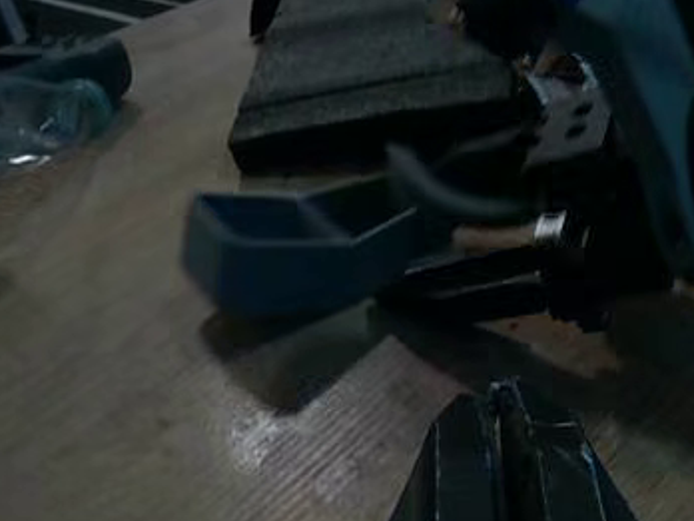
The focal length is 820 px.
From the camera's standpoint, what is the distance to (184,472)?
0.234 meters

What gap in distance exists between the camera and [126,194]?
0.394 m

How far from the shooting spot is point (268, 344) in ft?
0.914

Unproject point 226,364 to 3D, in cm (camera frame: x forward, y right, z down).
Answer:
(27.3, -3.9, 3.4)

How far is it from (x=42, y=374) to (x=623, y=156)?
0.656 feet

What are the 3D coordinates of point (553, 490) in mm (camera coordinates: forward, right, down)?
(75, 20, 22)

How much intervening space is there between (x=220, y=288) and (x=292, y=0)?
0.277 metres

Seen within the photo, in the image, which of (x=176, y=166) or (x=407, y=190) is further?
(x=176, y=166)

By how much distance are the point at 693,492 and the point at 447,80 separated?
0.734 feet

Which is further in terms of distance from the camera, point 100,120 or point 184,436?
point 100,120

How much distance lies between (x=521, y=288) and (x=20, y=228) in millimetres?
236

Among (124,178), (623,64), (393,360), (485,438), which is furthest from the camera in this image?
(124,178)

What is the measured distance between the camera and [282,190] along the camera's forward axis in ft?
1.256

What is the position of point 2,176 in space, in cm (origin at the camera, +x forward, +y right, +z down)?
(41.2, -16.2, -3.9)

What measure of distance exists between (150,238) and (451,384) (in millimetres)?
164

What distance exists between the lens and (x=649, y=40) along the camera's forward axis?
0.202 m

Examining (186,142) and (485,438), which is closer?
(485,438)

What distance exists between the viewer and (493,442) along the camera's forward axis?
0.288 ft

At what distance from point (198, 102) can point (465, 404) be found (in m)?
0.409

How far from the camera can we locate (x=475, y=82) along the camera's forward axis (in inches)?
14.21

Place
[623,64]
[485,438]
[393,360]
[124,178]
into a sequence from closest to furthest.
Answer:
[485,438] < [623,64] < [393,360] < [124,178]

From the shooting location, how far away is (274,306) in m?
0.271

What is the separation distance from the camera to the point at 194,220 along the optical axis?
0.283 metres
